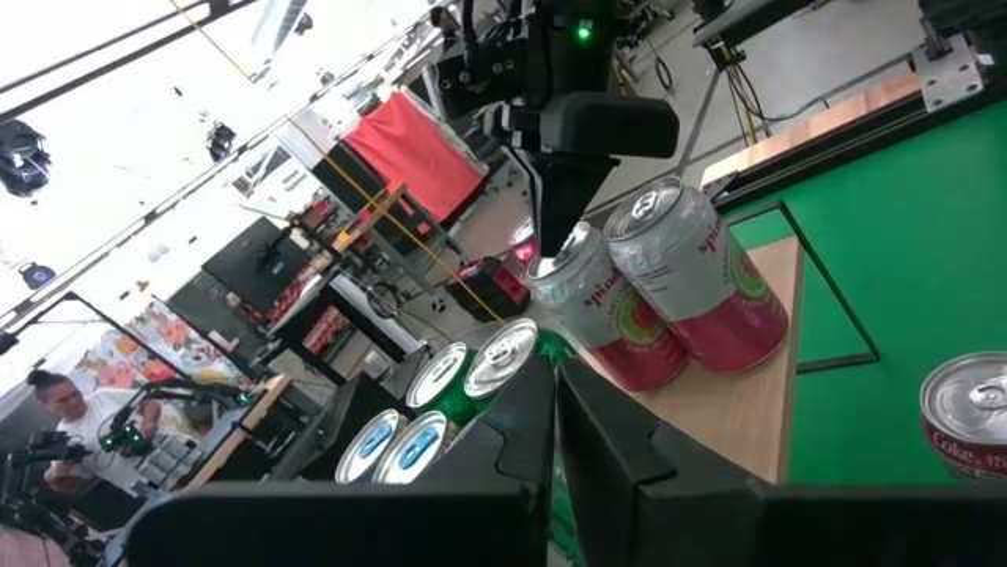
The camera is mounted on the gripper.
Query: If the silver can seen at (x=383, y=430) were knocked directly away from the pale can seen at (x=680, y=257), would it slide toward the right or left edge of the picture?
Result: left
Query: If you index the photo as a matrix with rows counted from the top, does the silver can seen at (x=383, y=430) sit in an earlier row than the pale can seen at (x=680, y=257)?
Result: no
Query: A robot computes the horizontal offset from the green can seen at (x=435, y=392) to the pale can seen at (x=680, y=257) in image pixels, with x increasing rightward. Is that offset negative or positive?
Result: positive
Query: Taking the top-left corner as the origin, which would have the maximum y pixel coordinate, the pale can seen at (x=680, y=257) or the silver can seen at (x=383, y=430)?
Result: the silver can
